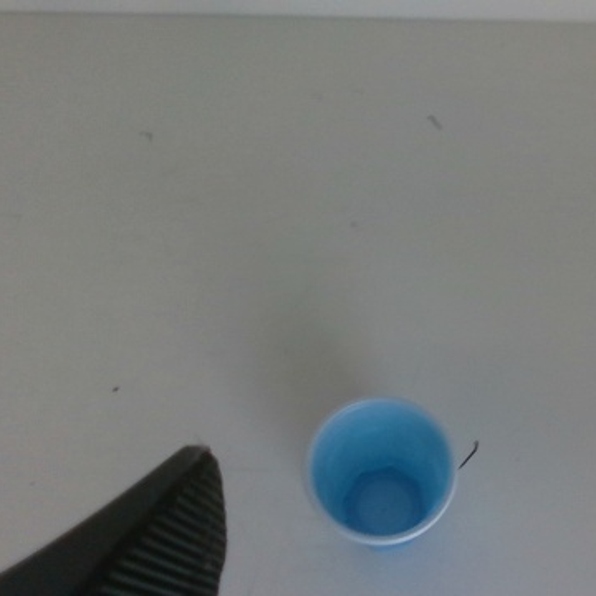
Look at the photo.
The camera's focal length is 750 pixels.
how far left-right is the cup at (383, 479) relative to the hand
2.3 cm left.

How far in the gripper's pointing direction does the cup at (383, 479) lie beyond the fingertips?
25.9 cm.

